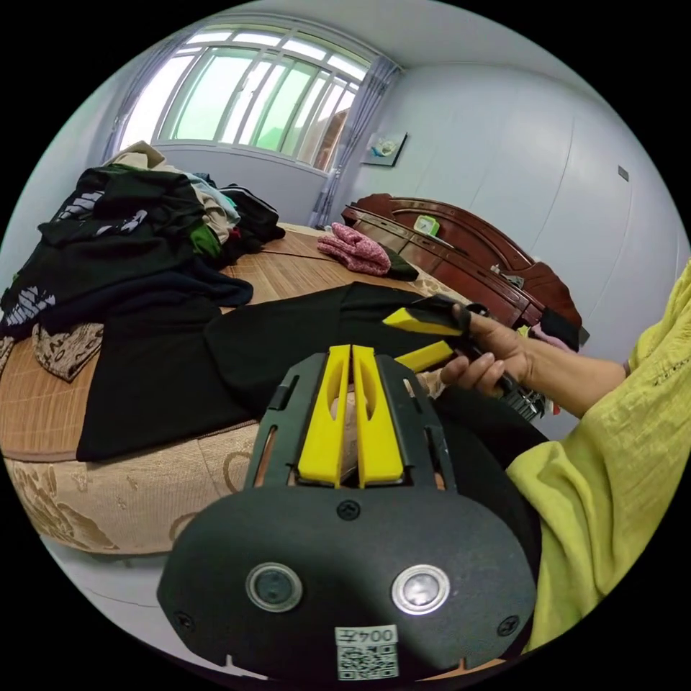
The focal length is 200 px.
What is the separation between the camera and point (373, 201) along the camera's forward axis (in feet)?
5.850

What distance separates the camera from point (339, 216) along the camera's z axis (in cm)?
226.2

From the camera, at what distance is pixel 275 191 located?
1707 mm

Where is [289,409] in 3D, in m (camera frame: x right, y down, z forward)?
(-0.024, 0.024, 0.080)

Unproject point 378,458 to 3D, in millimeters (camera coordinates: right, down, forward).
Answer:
(11, 38, 65)

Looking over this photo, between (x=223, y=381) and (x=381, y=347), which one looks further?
(x=381, y=347)

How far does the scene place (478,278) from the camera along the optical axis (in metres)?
1.072

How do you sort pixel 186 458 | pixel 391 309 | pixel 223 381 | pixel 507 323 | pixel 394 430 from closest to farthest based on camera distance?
1. pixel 394 430
2. pixel 186 458
3. pixel 223 381
4. pixel 391 309
5. pixel 507 323

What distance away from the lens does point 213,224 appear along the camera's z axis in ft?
1.376

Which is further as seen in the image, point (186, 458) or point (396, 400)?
point (186, 458)

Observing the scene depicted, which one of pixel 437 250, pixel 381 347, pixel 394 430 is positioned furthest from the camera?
pixel 437 250

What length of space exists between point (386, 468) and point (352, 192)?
2880 mm

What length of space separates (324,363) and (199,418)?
19.4cm

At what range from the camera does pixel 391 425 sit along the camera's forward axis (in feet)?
0.251

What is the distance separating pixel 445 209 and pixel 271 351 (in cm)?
173.5

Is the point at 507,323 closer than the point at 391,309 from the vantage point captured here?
No

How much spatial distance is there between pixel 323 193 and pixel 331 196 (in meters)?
0.116

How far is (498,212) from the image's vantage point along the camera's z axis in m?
1.033

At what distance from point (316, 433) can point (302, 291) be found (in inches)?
21.75

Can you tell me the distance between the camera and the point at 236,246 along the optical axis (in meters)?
0.570

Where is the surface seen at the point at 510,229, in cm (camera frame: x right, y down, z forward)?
(117.8, -88.4, 100.4)

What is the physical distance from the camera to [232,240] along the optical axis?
52.6 centimetres

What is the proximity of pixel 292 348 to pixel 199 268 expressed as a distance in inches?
12.10
